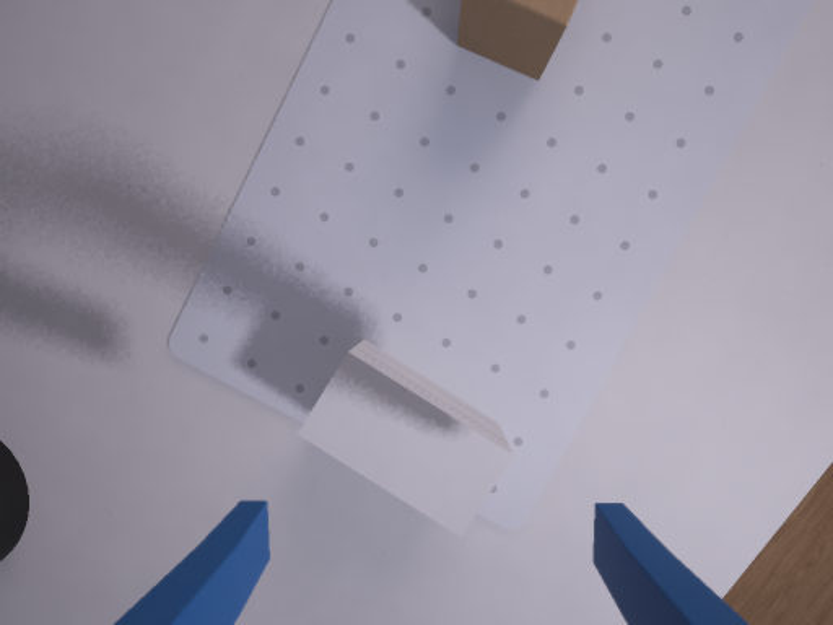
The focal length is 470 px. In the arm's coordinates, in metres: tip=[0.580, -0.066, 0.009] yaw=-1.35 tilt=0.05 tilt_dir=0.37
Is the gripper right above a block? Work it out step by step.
Block: at (409, 437)
Where the gripper would land: (430, 467)
Error right in the image ~ -0.009 m
Error up in the image ~ 0.013 m
Image right, in the arm's axes = (cos(yaw), sin(yaw)) = (cos(-1.35), sin(-1.35)) = (0.219, -0.976)
Image up, in the arm's axes = (-sin(yaw), cos(yaw)) = (0.976, 0.219)
Move = error right * image right + error up * image up = -0.009 * (0.219, -0.976) + 0.013 * (0.976, 0.219) = (0.011, 0.012) m
Goal = tip + move = (0.580, -0.066) + (0.011, 0.012) = (0.591, -0.054) m
Distance to move = sqrt(0.011**2 + 0.012**2) = 0.016 m
Lined up (within 0.02 m)? 0.016 < 0.02, so yes
